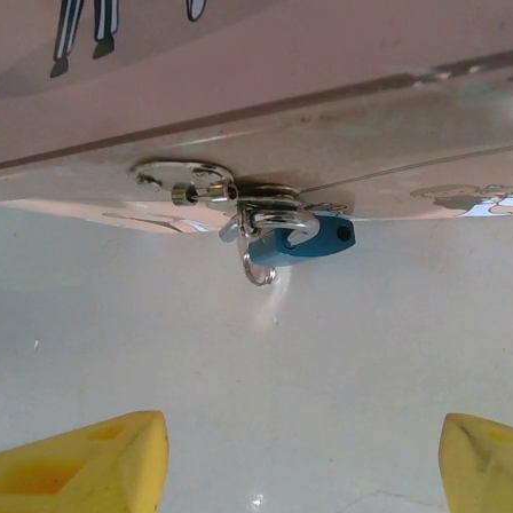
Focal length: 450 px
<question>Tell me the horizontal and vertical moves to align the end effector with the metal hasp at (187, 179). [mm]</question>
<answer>You'd go 23 mm left and 50 mm up.</answer>
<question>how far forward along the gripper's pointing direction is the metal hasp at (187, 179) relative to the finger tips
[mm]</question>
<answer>16 mm forward.</answer>
